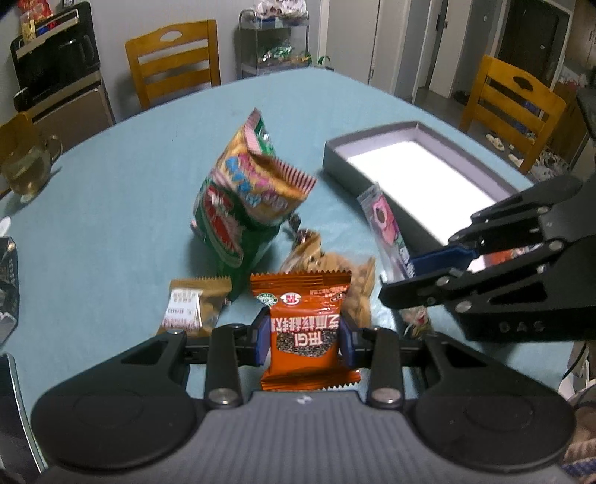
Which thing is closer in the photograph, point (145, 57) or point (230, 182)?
point (230, 182)

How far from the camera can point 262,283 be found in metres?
0.149

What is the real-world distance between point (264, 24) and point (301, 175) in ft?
4.249

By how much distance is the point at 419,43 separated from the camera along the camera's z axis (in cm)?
193.1

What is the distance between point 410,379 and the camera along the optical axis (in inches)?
7.14

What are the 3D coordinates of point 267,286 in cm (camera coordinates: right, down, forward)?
(-1.8, 2.3, 14.9)

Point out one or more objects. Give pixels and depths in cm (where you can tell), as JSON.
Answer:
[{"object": "glass mug", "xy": [26, 164]}, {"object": "tall green chip bag", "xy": [241, 201], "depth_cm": 18.1}, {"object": "small brown biscuit packet", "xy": [193, 305], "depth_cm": 18.5}, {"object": "orange snack packet", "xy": [305, 327], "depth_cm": 13.6}, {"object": "white floor", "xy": [420, 175], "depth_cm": 33.8}]

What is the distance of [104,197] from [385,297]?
0.364 meters

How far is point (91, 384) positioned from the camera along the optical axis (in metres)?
0.048

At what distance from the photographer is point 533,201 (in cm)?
12.3

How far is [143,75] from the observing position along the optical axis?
0.895m

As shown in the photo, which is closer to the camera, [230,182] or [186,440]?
[186,440]

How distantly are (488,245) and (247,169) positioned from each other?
168 mm

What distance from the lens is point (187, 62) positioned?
969 millimetres

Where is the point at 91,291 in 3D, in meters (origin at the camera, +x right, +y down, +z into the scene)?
(-0.212, 0.047, 0.215)

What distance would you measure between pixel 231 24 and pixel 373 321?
1.533 meters

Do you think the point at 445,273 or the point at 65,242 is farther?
the point at 65,242

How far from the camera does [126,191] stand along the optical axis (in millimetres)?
309
